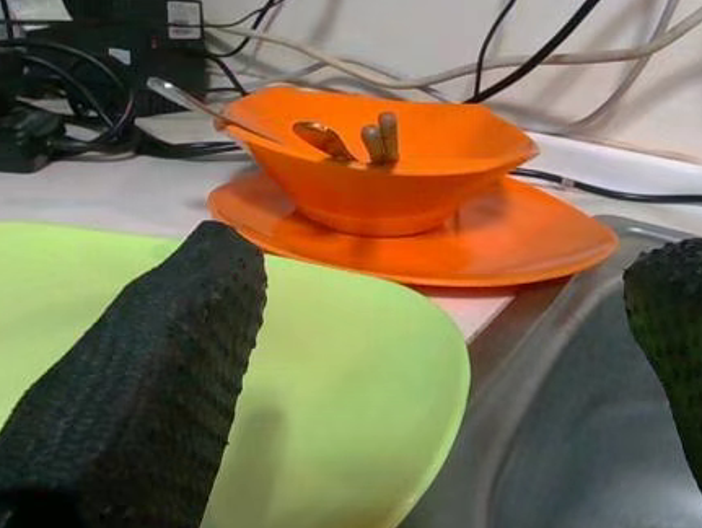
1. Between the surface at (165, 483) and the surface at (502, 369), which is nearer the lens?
The surface at (165, 483).
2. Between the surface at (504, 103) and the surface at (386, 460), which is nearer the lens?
The surface at (386, 460).
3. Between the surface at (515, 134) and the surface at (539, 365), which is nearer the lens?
The surface at (539, 365).
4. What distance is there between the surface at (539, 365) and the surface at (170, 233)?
8.1 inches.
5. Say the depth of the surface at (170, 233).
14.2 inches.
